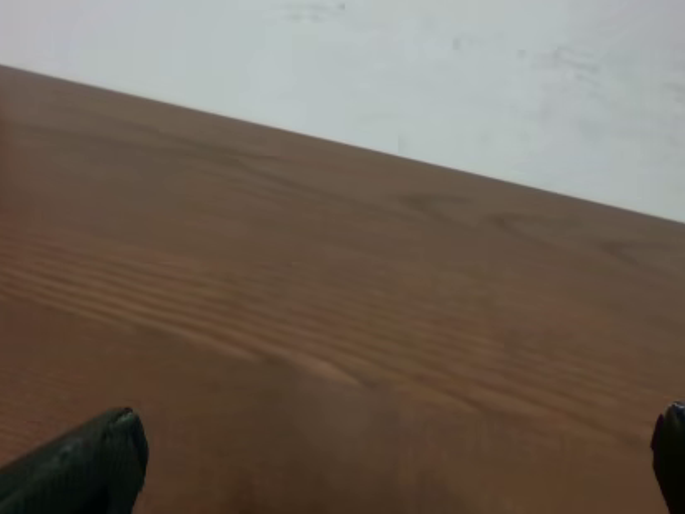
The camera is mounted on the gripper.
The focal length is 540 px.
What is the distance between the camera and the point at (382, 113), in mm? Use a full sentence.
The distance from the camera to the point at (382, 113) is 579 mm.
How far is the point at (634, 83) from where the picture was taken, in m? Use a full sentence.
The depth of the point at (634, 83) is 0.505 m.
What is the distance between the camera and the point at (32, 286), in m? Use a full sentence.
The point at (32, 286) lies at roughly 0.360 m from the camera.
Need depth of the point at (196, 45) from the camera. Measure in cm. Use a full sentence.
From the viewpoint of this photo, the point at (196, 45) is 58.4 cm away.
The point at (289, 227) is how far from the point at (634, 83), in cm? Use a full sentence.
Going straight from the point at (634, 83) to the point at (289, 227) covers 37.0 cm.
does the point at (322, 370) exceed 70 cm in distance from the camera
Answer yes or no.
no
